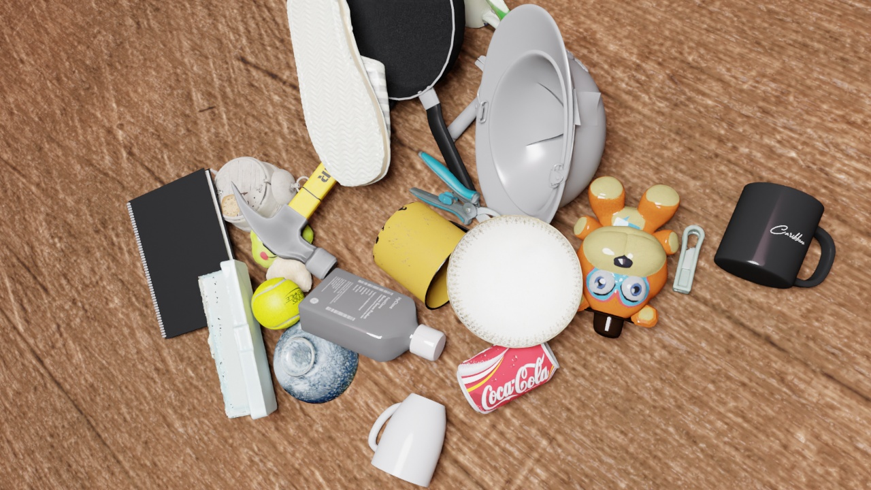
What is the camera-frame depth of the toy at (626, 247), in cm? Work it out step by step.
Edges: (614, 177), (610, 338)
True size across the view ≈ 17.8 cm
Size in the image = √((614 - 610)² + (338 - 177)²) = 161 px
Focal length ≈ 620 px
Depth = focal length · true size / size in the image = 620 · 17.8 / 161 = 68.5 cm
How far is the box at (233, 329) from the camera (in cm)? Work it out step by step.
Edges: (223, 261), (257, 419)
True size across the view ≈ 20.8 cm
Size in the image = √((257 - 223)² + (419 - 261)²) = 162 px
Depth = focal length · true size / size in the image = 620 · 20.8 / 162 = 79.6 cm
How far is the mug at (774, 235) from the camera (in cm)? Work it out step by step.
Edges: (731, 217), (833, 261)
True size across the view ≈ 11.6 cm
Size in the image = √((833 - 731)² + (261 - 217)²) = 111 px
Depth = focal length · true size / size in the image = 620 · 11.6 / 111 = 64.8 cm
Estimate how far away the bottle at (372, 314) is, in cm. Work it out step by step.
Edges: (308, 294), (442, 350)
True size across the view ≈ 17.8 cm
Size in the image = √((442 - 308)² + (350 - 294)²) = 145 px
Depth = focal length · true size / size in the image = 620 · 17.8 / 145 = 76.1 cm
